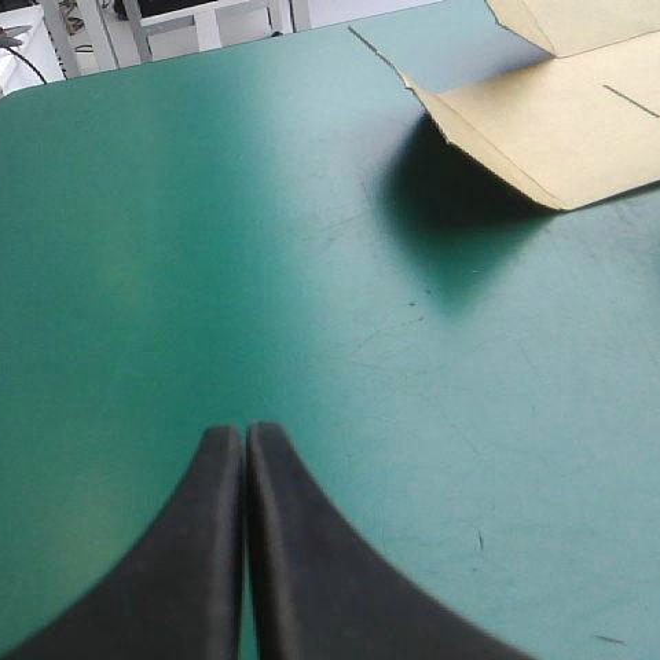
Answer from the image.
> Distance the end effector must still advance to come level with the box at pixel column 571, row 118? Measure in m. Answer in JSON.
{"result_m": 0.376}
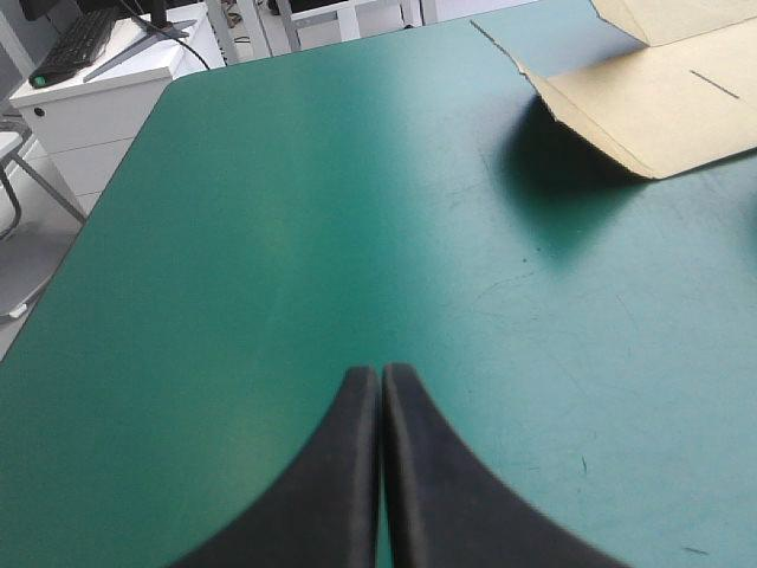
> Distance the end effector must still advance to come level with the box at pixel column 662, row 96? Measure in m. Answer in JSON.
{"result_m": 0.381}
